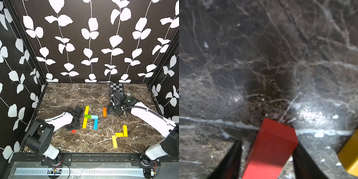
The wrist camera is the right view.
**Question:** In which direction and by how much should the end effector translate sideways to align with the red block at pixel (270, 148)? Measure in cm. Use signs: + is left.
**Answer:** -0.4

